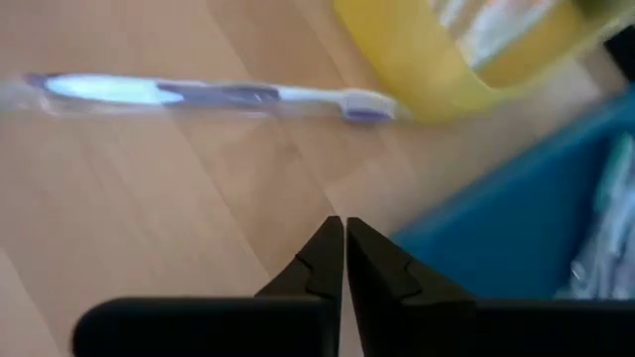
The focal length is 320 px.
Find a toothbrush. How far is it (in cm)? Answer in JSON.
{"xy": [367, 107], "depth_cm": 17.7}
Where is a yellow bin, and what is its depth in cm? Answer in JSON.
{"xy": [407, 44], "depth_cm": 15.4}
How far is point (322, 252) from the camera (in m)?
0.077
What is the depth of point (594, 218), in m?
0.201
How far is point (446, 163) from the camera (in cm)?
19.4
